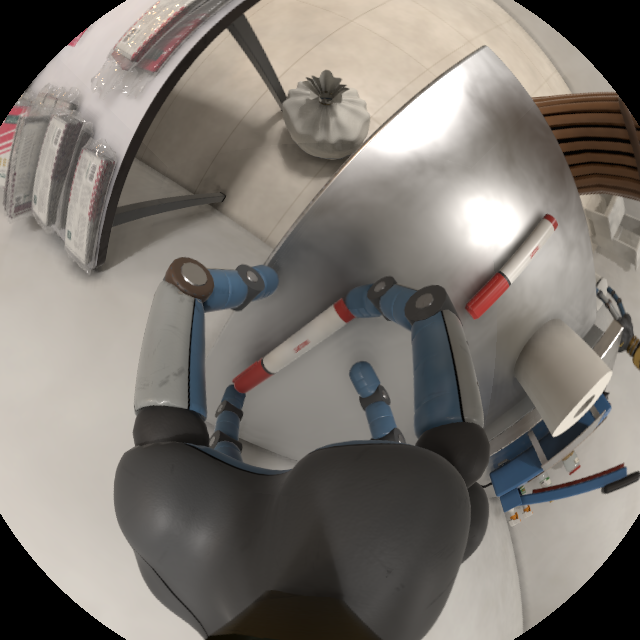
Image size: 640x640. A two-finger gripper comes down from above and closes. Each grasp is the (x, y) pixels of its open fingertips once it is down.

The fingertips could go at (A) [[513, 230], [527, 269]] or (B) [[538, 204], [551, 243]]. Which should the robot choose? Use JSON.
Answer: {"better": "A", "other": "off_balance"}

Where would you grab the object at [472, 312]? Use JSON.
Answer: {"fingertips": [[493, 252], [519, 278]]}

